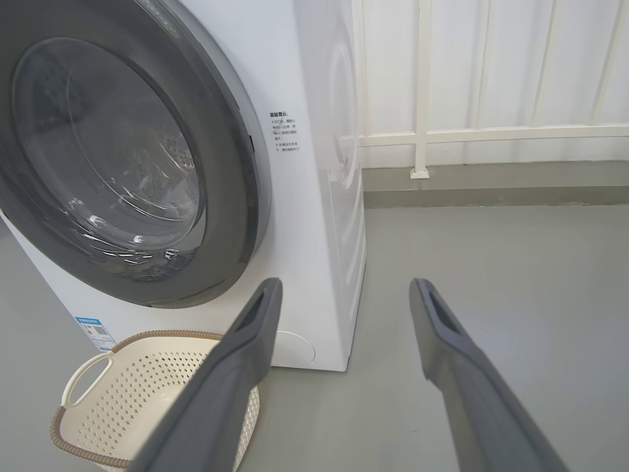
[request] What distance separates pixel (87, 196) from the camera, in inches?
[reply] 20.9 in.
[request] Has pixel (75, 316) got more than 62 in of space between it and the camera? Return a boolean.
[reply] False
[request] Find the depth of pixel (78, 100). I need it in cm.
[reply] 44.8 cm.
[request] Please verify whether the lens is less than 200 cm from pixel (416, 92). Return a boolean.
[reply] True
